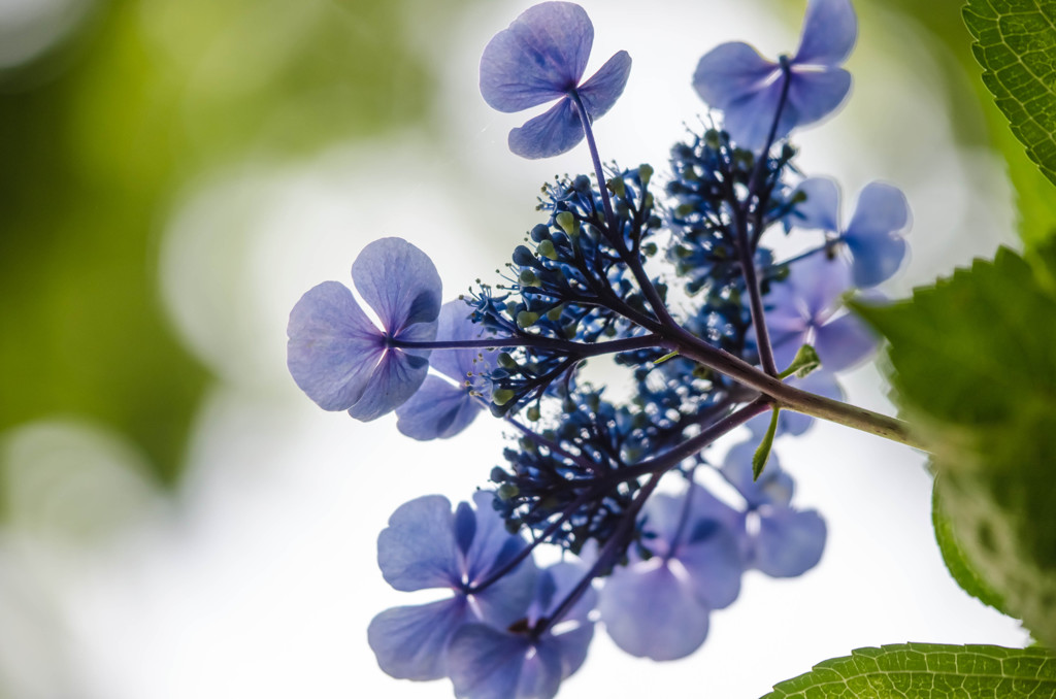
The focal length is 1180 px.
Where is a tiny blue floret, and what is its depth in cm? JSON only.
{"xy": [444, 566], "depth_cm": 18.9}
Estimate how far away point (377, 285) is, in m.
0.171
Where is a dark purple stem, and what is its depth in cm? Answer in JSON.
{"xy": [748, 246], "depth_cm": 19.4}
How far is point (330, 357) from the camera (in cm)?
17.0
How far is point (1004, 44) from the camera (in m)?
0.170
